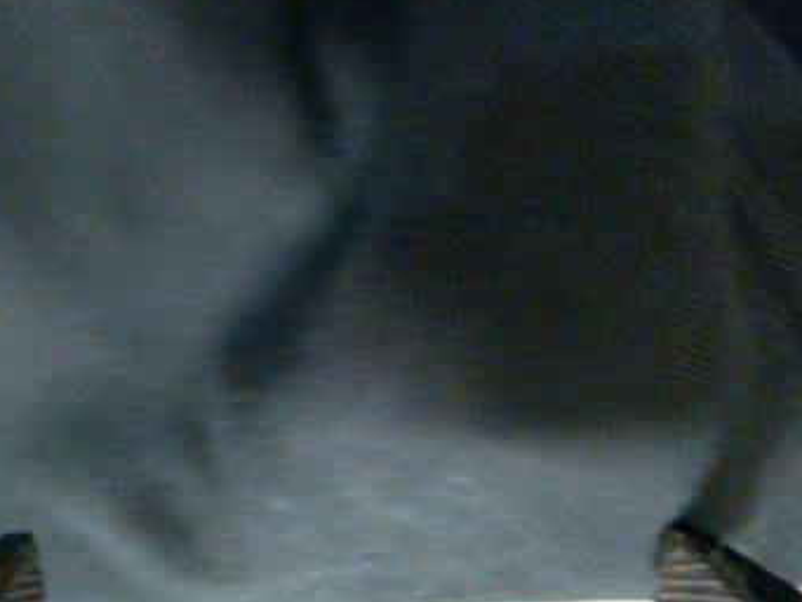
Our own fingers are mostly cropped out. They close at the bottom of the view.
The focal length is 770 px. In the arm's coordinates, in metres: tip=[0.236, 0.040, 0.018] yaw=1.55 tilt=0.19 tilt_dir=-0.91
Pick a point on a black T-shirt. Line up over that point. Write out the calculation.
Black T-shirt: pixel (323, 248)
Going straight down, the gripper lands at: (364, 487)
Gap right in the image ~ -0.007 m
Gap up in the image ~ 0.035 m
Image right, in the arm's axes = (cos(yaw), sin(yaw)) = (cos(1.55), sin(1.55)) = (0.021, 1.000)
Image up, in the arm's axes = (-sin(yaw), cos(yaw)) = (-1.000, 0.021)
Move = gap right * image right + gap up * image up = -0.007 * (0.021, 1.000) + 0.035 * (-1.000, 0.021) = (-0.035, -0.006) m
Goal = tip + move = (0.236, 0.040) + (-0.035, -0.006) = (0.201, 0.034) m
Distance to move = sqrt((-0.035)**2 + (-0.006)**2) = 0.036 m
Lined up before moving (within 0.02 m)? 0.036 >= 0.02, so no
